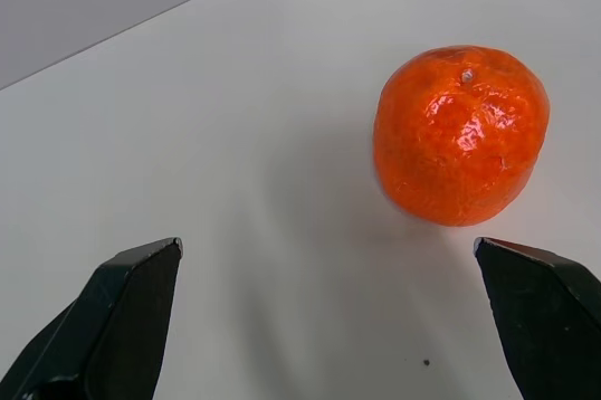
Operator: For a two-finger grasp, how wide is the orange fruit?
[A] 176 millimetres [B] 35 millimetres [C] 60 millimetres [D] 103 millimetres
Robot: [C]
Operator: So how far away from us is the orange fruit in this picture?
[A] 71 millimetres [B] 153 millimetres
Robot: [B]
